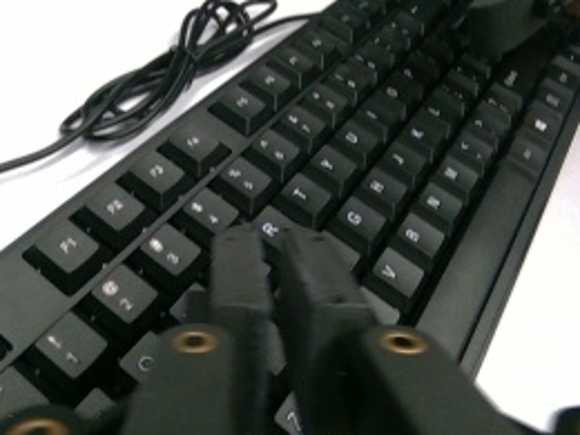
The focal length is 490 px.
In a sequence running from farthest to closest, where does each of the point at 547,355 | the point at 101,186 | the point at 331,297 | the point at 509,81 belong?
the point at 509,81, the point at 547,355, the point at 101,186, the point at 331,297

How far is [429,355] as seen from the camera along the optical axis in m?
0.07

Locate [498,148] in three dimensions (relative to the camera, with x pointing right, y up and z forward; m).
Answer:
(0.086, 0.029, 0.217)

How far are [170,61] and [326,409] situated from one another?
0.573 feet

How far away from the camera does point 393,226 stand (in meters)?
0.18

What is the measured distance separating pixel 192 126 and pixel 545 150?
0.15m

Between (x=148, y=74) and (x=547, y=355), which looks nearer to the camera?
(x=547, y=355)

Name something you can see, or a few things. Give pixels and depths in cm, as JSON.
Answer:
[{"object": "keys", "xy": [333, 179], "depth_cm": 17.4}]

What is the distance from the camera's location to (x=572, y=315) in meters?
0.19

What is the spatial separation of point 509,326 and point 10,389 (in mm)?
161

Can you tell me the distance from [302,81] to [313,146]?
36 mm

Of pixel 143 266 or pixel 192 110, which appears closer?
pixel 143 266

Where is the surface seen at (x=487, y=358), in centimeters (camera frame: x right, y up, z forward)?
(6.5, -4.7, 17.0)

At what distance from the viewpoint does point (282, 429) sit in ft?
0.36

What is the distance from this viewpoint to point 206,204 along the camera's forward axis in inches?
5.95

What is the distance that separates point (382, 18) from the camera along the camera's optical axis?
25.5 cm

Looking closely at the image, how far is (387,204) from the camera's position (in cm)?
17.5

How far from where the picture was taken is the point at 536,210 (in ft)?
0.66
